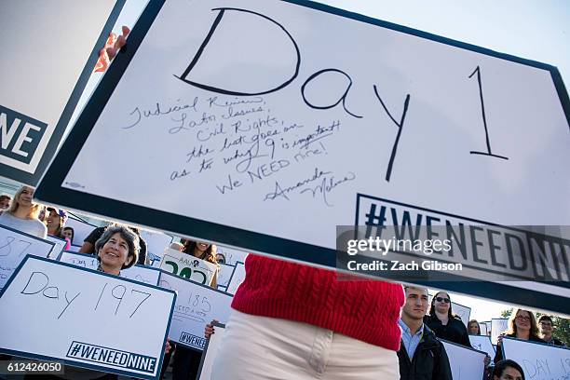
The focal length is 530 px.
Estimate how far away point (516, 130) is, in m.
2.221
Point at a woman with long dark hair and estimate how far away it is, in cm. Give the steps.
Pixel: (520, 330)
Opposite edges: (495, 361), (534, 314)
Size in the image = √((534 - 495)² + (361 - 314)²) = 61 px
Real size ≈ 56.2 cm
Depth = focal length · real size / size in the image = 530 · 56.2 / 61 = 488.3 cm
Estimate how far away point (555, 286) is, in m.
2.042
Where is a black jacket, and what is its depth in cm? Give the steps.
Pixel: (449, 330)
Opposite edges: (424, 318), (470, 343)
Size in the image = √((470 - 424)² + (343 - 318)²) = 52 px
Real size ≈ 48.7 cm
Depth = focal length · real size / size in the image = 530 · 48.7 / 52 = 496.4 cm
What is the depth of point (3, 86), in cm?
207.7
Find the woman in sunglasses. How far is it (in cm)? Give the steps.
Pixel: (446, 320)
Opposite edges: (432, 298), (469, 347)
Size in the image = √((469 - 432)² + (347 - 298)²) = 61 px
Real size ≈ 57.6 cm
Depth = focal length · real size / size in the image = 530 · 57.6 / 61 = 500.5 cm
